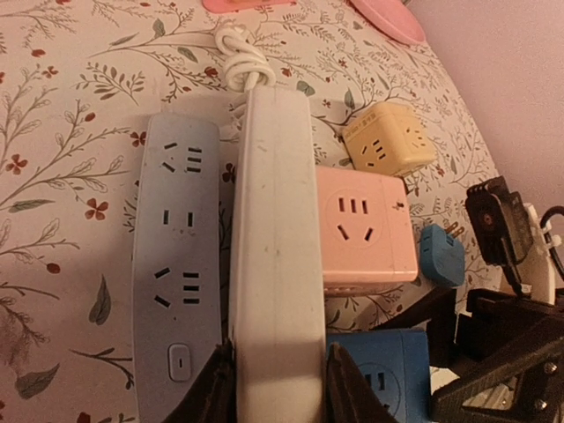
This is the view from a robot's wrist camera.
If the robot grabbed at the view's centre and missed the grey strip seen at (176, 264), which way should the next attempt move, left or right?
Left.
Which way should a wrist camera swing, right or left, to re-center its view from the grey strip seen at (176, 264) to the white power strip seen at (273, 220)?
Right.
